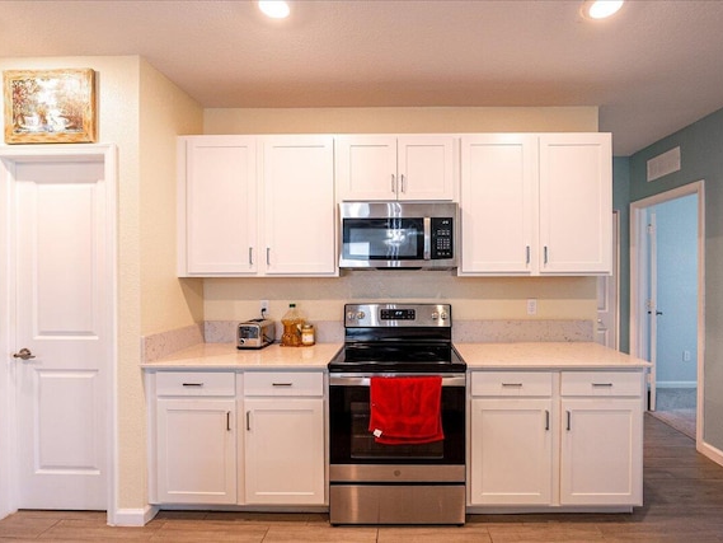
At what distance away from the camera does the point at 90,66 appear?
2429 millimetres

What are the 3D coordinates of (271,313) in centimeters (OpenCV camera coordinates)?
(-65, 30, 318)

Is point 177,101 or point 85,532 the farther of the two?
point 177,101

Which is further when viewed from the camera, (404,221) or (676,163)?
(676,163)

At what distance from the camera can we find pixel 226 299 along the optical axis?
10.5 feet

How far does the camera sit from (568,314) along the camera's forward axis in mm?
3191

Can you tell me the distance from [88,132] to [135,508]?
2.06 meters

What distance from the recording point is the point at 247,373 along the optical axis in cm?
246

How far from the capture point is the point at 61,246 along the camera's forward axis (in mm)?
2519

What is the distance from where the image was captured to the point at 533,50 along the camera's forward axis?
7.82 ft

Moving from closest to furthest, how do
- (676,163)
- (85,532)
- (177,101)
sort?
(85,532) → (177,101) → (676,163)

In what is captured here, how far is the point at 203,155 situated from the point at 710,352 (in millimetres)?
3926

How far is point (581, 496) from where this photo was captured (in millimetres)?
2487

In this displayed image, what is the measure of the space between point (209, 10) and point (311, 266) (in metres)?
1.47

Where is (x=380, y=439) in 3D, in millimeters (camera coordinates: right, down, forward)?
(99, 879, 2347)

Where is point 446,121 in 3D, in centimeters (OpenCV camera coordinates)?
(60, -105, 316)

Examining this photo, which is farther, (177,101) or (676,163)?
(676,163)

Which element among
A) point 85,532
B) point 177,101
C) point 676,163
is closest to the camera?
point 85,532

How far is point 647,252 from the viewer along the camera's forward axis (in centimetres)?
454

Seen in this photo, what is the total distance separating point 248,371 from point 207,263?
79cm

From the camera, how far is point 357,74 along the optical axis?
2.64 meters

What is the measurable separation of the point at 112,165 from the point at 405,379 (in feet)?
6.41

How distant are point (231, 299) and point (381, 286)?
3.55ft
